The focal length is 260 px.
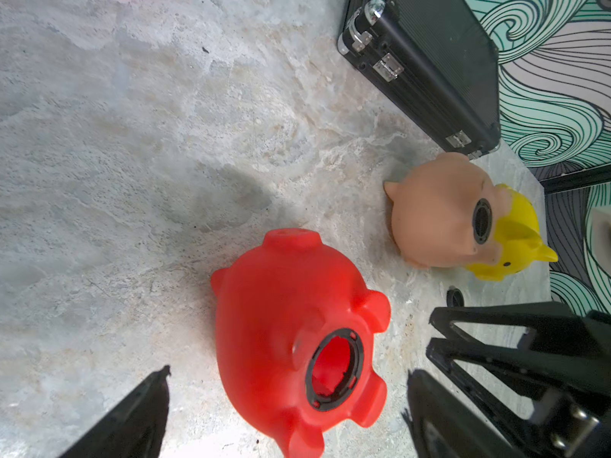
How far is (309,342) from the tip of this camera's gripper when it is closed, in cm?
3.4

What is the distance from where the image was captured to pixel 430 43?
13.37 inches

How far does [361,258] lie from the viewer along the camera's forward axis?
0.305 meters

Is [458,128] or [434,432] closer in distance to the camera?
[434,432]

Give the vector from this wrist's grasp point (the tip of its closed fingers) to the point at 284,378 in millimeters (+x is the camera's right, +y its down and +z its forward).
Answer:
(-4, 17, 32)

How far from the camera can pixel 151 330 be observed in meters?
0.177

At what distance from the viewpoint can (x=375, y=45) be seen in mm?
313

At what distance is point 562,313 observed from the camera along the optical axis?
7.07 inches

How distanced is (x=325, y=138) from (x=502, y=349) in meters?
0.236

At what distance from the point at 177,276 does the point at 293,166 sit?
15.0 cm

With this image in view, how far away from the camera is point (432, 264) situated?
12.19 inches

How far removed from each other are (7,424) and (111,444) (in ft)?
0.501

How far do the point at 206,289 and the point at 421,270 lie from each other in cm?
29.2

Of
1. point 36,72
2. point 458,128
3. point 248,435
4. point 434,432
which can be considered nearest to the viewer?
point 434,432

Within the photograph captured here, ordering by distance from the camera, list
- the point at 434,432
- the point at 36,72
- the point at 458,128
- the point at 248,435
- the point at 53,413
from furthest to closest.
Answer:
1. the point at 458,128
2. the point at 248,435
3. the point at 36,72
4. the point at 53,413
5. the point at 434,432

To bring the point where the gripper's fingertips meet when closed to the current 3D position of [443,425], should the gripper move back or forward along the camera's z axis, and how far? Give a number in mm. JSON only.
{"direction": "back", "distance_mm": 19}

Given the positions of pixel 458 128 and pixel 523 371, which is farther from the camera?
pixel 458 128

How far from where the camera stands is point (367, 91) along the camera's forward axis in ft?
1.170

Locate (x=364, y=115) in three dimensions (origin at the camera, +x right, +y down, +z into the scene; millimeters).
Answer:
(76, -139, 346)

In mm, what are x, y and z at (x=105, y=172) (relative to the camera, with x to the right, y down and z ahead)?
(-145, -38, 176)

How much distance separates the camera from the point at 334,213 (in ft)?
0.959

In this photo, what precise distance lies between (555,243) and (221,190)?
2.942 feet

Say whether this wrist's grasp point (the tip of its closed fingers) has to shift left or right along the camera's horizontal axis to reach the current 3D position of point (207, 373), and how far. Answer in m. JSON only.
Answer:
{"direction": "left", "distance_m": 0.070}

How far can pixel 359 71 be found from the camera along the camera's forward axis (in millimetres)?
350

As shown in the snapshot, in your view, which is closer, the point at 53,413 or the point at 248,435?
the point at 53,413

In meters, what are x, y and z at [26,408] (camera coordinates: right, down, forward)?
(-0.164, 0.099, 0.136)
